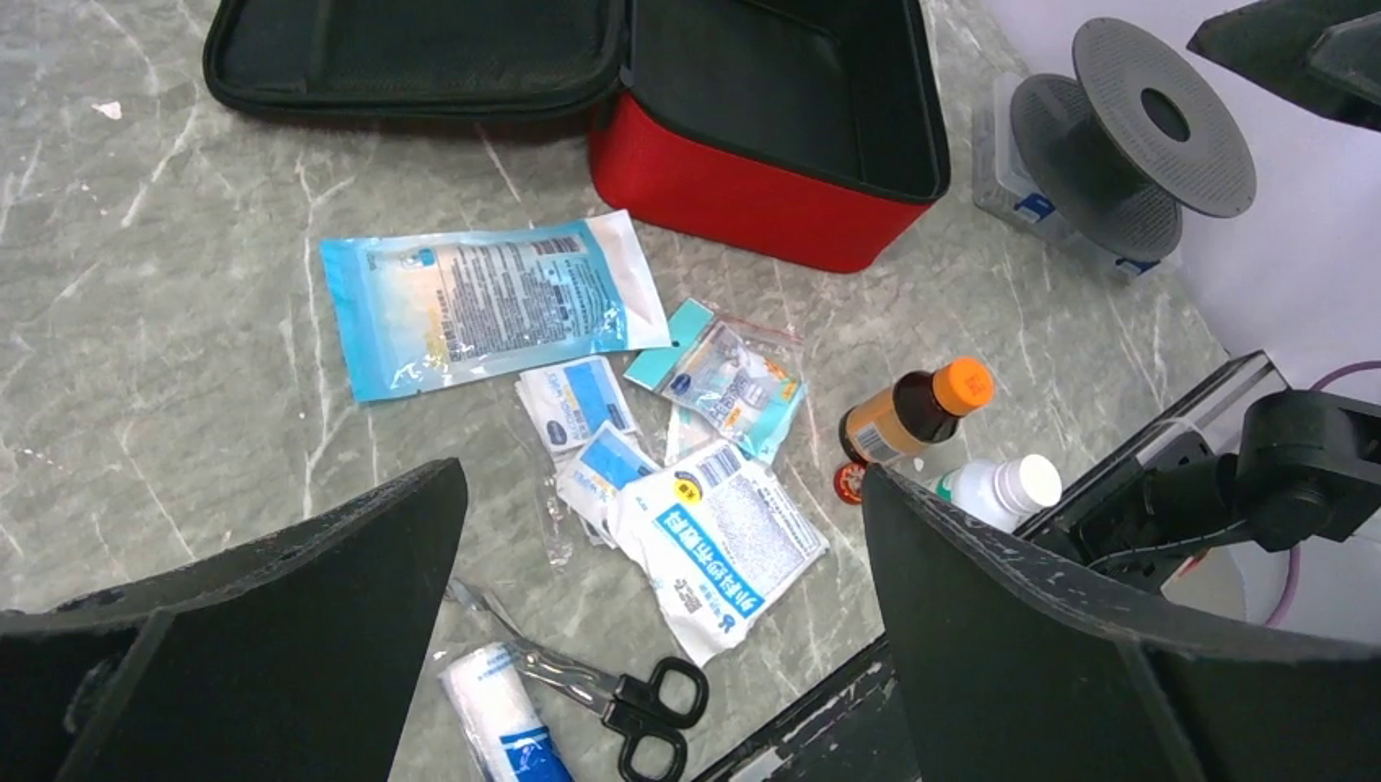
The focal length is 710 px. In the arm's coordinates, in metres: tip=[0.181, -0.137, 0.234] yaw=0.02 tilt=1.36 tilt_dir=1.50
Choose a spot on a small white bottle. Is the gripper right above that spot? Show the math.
Small white bottle: at (1008, 489)
Spot straight below the gripper: (495, 617)
Offset right in the image ~ 0.247 m
Offset up in the image ~ 0.070 m
Image right, in the arm's axes = (cos(yaw), sin(yaw)) = (cos(0.02), sin(0.02)) = (1.000, 0.020)
Image up, in the arm's axes = (-sin(yaw), cos(yaw)) = (-0.020, 1.000)
Move = offset right * image right + offset up * image up = 0.247 * (1.000, 0.020) + 0.070 * (-0.020, 1.000) = (0.246, 0.075) m
Goal = tip + move = (0.181, -0.137) + (0.246, 0.075) = (0.427, -0.062) m
Distance to move = sqrt(0.246**2 + 0.075**2) = 0.257 m
Lined up (within 0.02 m)? 0.257 >= 0.02, so no
